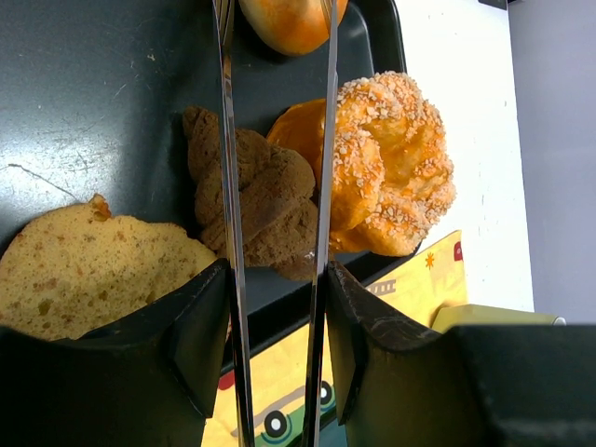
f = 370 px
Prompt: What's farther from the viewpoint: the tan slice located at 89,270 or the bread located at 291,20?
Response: bread

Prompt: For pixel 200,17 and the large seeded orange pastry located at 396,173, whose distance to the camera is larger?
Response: large seeded orange pastry located at 396,173

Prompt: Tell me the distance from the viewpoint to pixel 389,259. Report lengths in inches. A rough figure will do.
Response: 12

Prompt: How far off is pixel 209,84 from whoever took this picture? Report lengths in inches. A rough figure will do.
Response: 9

